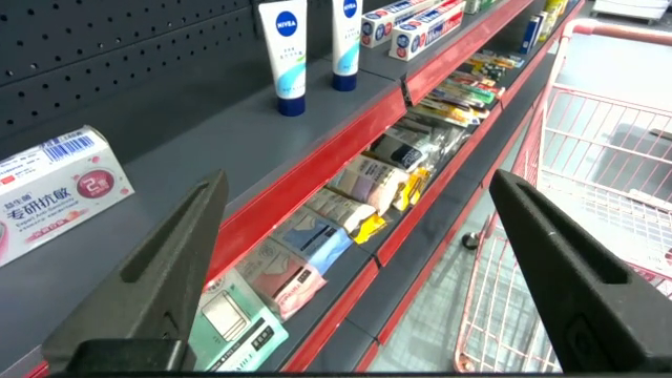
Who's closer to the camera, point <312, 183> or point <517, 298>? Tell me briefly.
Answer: Point <312, 183>, I think.
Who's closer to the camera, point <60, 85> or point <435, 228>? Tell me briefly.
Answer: Point <60, 85>, I think.
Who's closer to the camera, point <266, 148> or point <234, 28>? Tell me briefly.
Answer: Point <266, 148>, I think.
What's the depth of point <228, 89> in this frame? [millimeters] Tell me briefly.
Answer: Looks like 485 mm.
